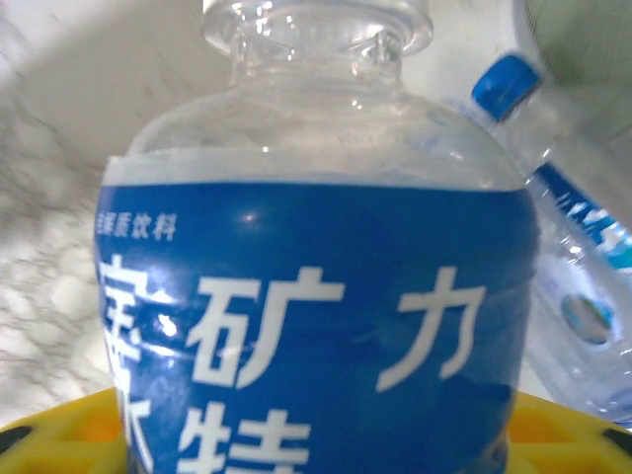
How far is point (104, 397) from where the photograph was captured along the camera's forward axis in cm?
7.4

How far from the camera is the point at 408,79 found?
0.790 ft

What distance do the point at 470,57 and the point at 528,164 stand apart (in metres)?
0.093

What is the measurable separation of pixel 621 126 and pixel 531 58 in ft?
0.210

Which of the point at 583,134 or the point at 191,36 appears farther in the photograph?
the point at 191,36

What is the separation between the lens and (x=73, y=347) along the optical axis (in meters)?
0.224

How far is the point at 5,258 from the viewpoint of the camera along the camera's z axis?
0.236 metres

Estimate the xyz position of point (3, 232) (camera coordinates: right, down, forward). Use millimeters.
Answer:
(-194, -5, 239)

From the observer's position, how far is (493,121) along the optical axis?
215 mm

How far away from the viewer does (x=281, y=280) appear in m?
0.050

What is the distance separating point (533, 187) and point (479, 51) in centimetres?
10.5

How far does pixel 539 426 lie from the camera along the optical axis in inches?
2.75

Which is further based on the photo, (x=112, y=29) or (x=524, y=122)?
(x=112, y=29)

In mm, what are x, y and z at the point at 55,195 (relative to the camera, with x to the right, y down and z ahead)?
(-163, -28, 242)

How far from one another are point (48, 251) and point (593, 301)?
12.41 inches

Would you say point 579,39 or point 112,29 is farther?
point 112,29

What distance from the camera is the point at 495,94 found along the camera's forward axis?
197 mm

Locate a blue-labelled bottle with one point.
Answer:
(316, 326)
